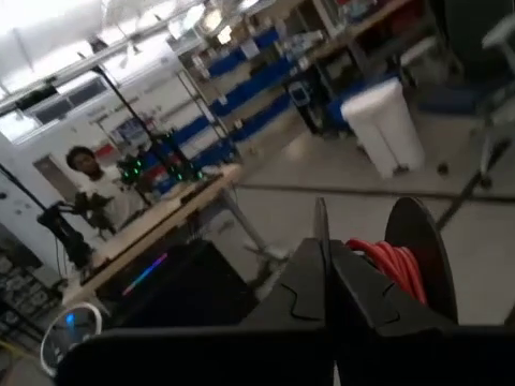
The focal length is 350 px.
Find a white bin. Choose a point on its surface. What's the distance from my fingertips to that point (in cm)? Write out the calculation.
Where the fingertips would meet: pixel (332, 256), depth ≈ 11.0 cm
White bin: pixel (376, 112), depth ≈ 239.2 cm
Forward = object depth − fingertip depth = 239.2 − 11.0 = 228.2 cm
Right of the fingertips ≈ 51.2 cm
Down from the fingertips ≈ -59.8 cm
Total distance = √(forward² + right² + down²) = √(228.2² + 51.2² + (-59.8)²) = 241.4 cm
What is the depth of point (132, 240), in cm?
203.0
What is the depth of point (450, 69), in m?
2.306
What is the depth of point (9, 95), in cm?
230.9
